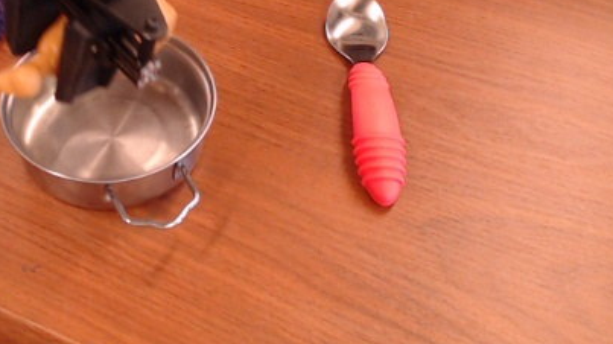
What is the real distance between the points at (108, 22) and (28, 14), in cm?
5.4
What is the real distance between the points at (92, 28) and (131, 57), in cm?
1.9
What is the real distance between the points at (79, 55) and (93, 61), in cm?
0.6
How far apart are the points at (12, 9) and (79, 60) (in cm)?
4.6
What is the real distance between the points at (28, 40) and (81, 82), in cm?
4.6
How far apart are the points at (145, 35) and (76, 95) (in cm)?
5.7
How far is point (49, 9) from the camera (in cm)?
40.7
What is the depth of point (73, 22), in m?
0.366
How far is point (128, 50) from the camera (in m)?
0.361
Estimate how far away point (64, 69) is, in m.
0.380
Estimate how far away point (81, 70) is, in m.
0.371
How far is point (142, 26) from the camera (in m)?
0.346
